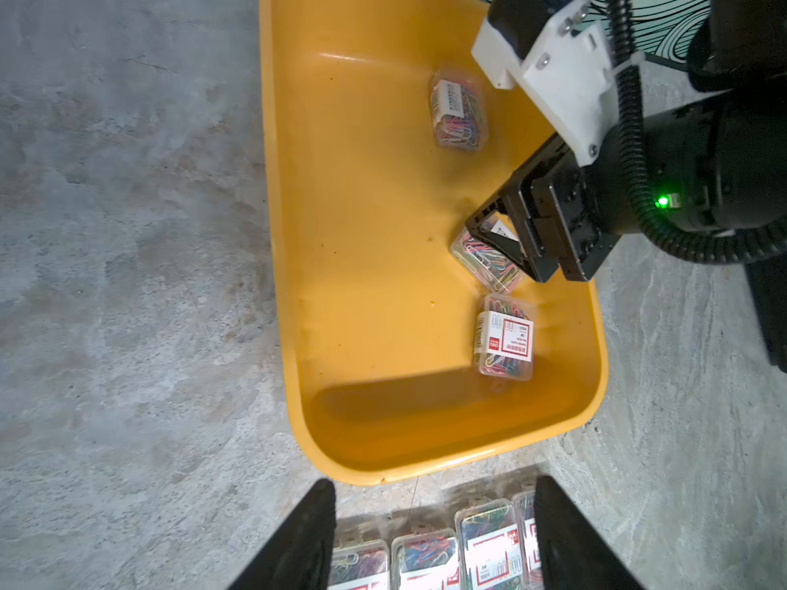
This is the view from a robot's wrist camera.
With respect to the gripper, is the yellow tray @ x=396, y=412 located on the left or on the right? Reply in plain English. Left.
Estimate how far from the lens the yellow tray is. Reply in plain English. The depth is 0.275m.
